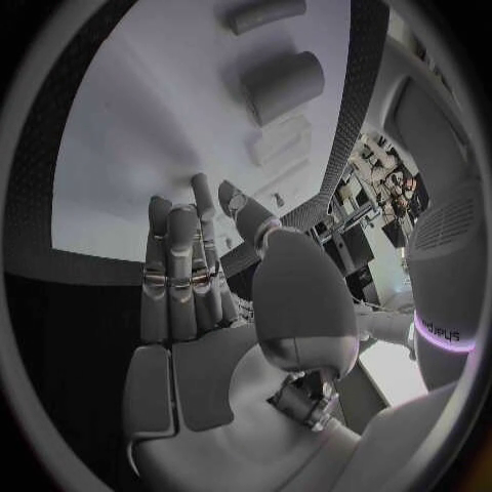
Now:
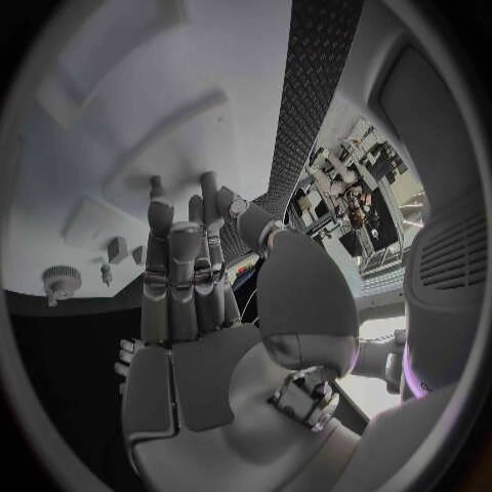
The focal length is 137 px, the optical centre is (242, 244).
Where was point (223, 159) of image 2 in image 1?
[302, 182]
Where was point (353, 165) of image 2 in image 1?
[392, 150]
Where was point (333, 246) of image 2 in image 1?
[375, 236]
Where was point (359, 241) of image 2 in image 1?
[402, 230]
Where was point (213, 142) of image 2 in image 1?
[300, 176]
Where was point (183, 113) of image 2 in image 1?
[293, 168]
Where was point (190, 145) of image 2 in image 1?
[292, 179]
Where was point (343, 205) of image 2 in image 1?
[386, 192]
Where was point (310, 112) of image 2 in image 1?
[344, 149]
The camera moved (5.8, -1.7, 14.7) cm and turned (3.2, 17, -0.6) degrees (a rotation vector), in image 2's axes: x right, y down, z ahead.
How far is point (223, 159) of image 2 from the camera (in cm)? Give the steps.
Same point in image 1: (302, 182)
Lens distortion: too large to triangulate
Depth by eye ≈ 12.0 cm
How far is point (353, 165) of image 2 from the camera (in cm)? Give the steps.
Same point in image 1: (392, 150)
Lens distortion: too large to triangulate
Depth by eye ≈ 171.3 cm
